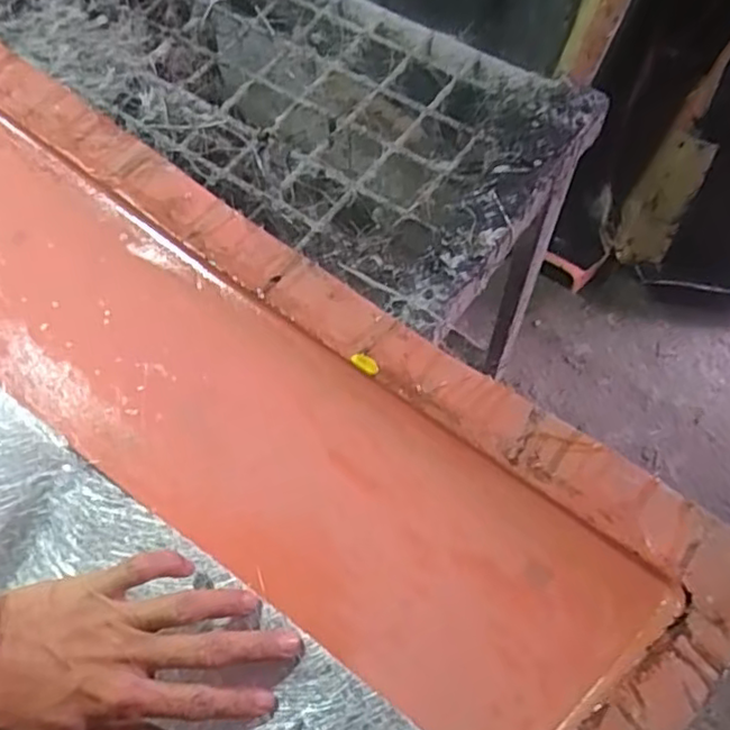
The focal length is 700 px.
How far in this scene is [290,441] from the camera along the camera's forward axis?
441mm

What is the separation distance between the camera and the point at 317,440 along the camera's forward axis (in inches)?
17.36

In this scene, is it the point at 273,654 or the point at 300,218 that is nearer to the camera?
the point at 273,654

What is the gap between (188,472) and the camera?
17.26 inches

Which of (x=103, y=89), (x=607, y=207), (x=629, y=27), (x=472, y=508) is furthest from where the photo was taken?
(x=607, y=207)

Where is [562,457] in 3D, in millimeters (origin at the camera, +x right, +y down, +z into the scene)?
(119, 56, 424)

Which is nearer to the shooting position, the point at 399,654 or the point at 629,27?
the point at 399,654

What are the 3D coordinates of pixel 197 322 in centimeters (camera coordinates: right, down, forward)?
(-11.1, -2.8, 46.5)

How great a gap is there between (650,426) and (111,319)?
3.760 ft

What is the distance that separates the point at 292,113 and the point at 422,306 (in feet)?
0.815

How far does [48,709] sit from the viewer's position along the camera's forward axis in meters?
0.337

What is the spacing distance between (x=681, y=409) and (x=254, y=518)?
3.764 ft

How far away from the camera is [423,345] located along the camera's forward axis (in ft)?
1.475

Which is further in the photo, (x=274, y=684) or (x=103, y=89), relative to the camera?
(x=103, y=89)

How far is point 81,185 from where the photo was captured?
19.54 inches

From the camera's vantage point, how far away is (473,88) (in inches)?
25.86

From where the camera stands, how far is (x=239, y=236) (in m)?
0.483

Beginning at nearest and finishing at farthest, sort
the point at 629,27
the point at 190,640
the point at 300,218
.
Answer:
1. the point at 190,640
2. the point at 300,218
3. the point at 629,27

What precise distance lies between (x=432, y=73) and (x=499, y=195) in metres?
0.169

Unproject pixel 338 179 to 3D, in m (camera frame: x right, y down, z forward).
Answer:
(-0.023, -0.162, 0.615)

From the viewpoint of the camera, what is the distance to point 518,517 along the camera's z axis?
0.416 metres

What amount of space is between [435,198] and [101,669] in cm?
42.7

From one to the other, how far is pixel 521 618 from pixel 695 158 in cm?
107.7
